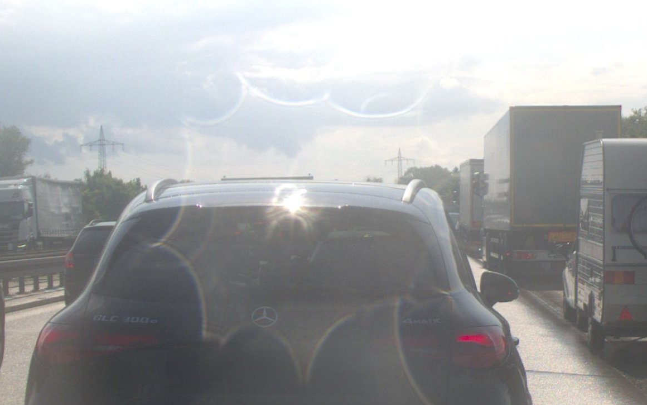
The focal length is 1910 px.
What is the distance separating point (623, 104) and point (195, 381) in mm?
37766

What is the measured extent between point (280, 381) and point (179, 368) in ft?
1.13

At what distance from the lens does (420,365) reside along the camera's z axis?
20.8 ft

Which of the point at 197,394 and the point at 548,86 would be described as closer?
the point at 197,394

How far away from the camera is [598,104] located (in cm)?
4334

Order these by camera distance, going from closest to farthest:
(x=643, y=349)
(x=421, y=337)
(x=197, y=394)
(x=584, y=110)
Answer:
(x=197, y=394) → (x=421, y=337) → (x=643, y=349) → (x=584, y=110)

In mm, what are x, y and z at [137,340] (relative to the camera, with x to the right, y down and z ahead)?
(-621, 457, 6373)

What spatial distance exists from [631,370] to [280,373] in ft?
46.6

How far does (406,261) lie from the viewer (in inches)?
247

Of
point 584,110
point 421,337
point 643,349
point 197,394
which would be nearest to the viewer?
point 197,394

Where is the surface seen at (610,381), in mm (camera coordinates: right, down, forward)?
(2694, 1668, 17906)

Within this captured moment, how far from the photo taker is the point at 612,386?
56.8ft

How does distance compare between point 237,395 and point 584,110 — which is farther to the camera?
point 584,110

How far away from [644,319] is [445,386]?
14.1 meters

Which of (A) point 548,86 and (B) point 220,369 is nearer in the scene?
(B) point 220,369

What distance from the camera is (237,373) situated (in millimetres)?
6294

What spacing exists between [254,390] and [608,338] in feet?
51.9

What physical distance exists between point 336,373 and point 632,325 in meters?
14.0

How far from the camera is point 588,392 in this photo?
1670 centimetres

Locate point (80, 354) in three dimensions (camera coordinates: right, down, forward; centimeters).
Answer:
(-80, 50, 629)

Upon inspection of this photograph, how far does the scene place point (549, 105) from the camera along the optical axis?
43.4 metres

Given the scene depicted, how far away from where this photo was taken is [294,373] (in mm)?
6290

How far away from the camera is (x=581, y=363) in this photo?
65.7 feet
